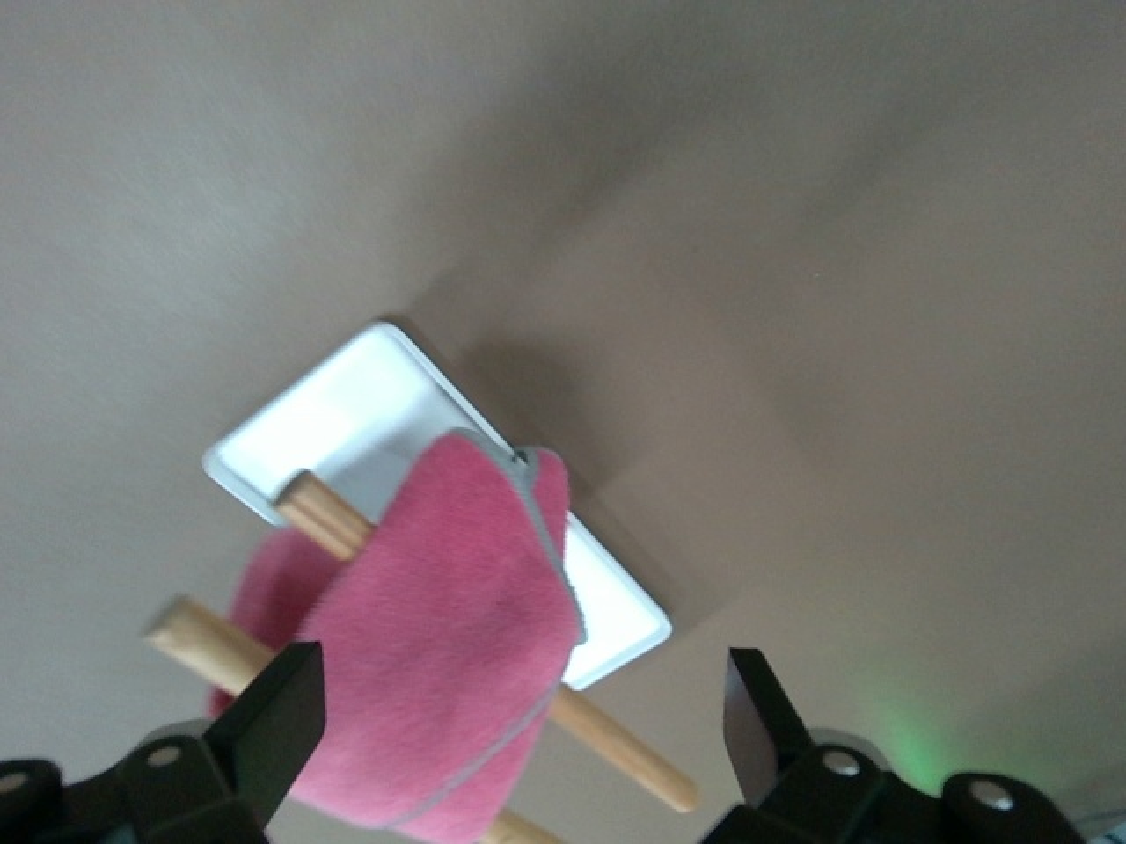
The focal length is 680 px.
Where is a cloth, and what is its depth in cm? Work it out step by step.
Position in the image: (442, 633)
Edge pixels: (323, 812), (482, 447)
Span in pixels = √((482 - 323)² + (812 - 447)²) = 398 px
True span ≈ 12.1 cm
Distance = focal length × true span / span in pixels = 680 × 12.1 / 398 = 20.7 cm
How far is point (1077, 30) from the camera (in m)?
0.27
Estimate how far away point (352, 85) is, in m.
0.23
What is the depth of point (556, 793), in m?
0.46
